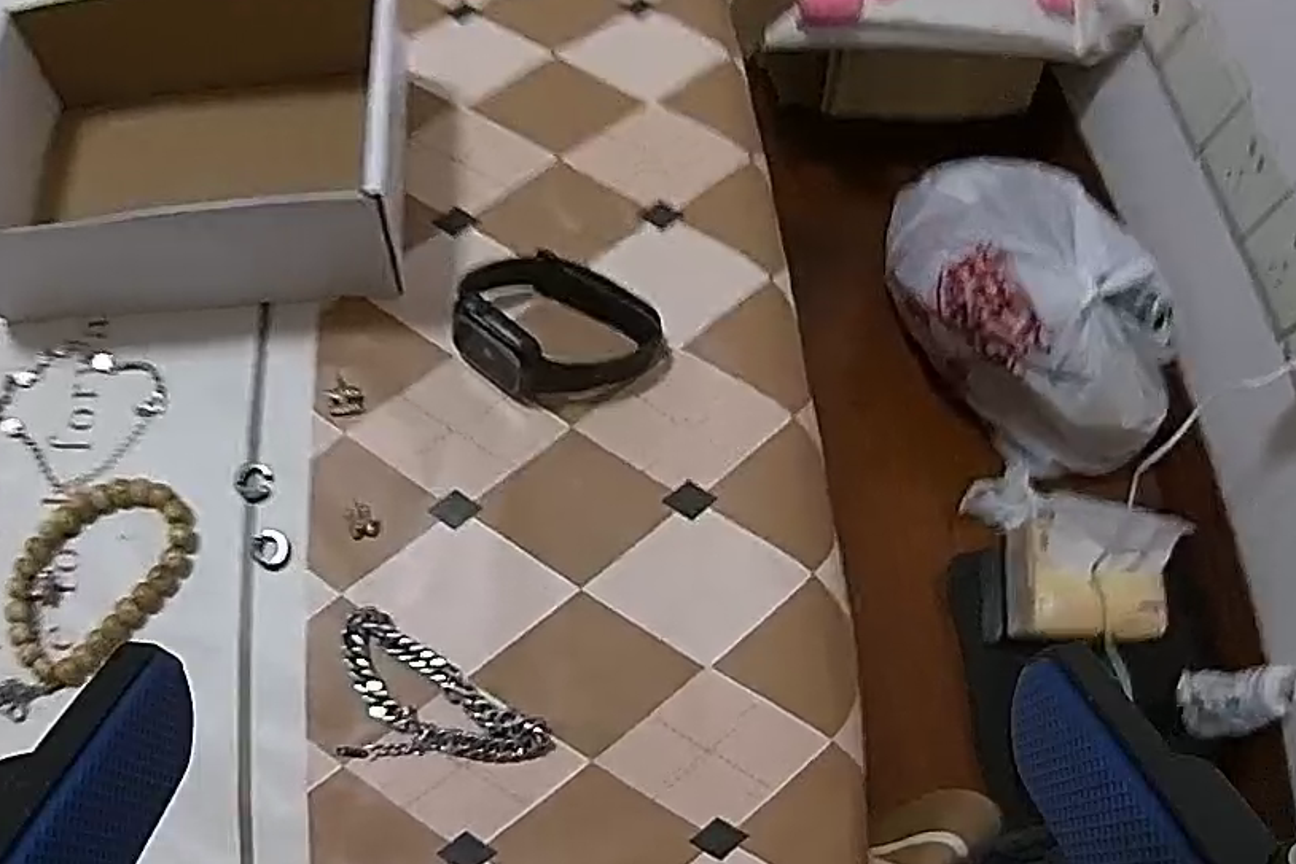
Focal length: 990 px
[INFO] the black smartwatch real width (metres): 0.08
[INFO] nearer item, the wall socket strip vs the box: box
